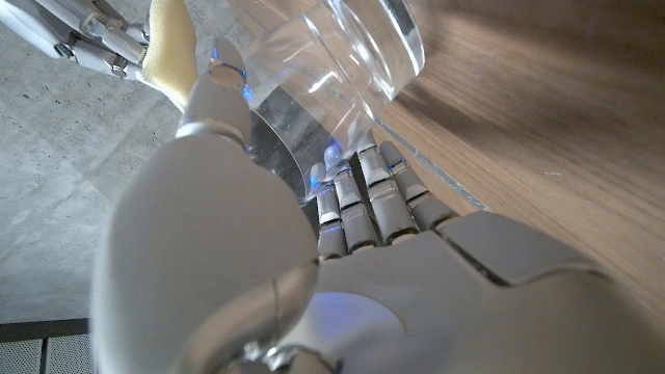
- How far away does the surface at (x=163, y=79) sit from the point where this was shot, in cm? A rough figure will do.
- 23 cm
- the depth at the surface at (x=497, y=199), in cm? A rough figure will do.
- 20 cm
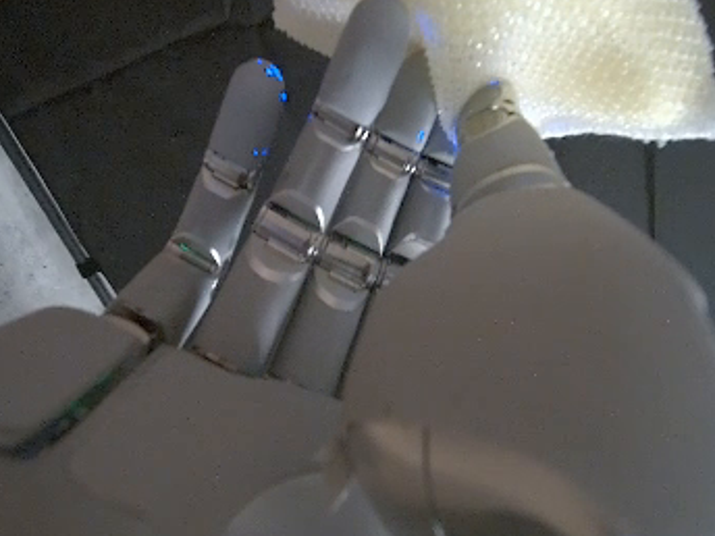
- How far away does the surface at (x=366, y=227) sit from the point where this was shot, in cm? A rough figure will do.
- 11 cm
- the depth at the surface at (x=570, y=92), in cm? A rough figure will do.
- 10 cm
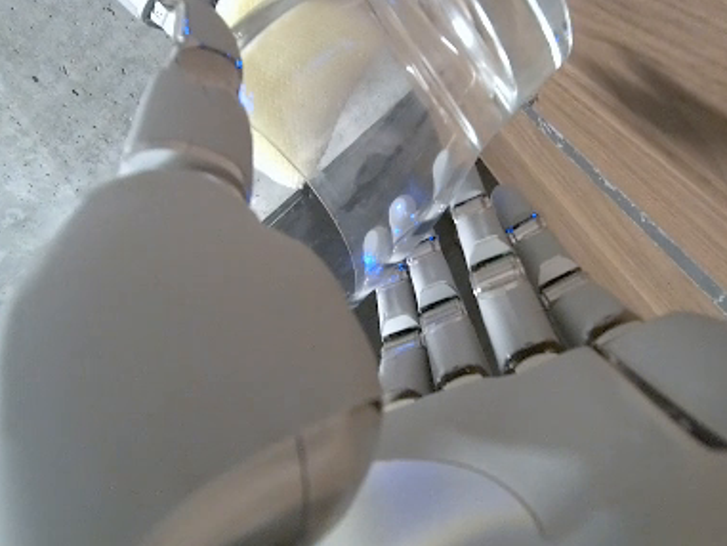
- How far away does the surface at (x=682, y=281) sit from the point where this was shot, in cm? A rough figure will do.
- 25 cm
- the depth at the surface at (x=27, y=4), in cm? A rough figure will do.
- 71 cm
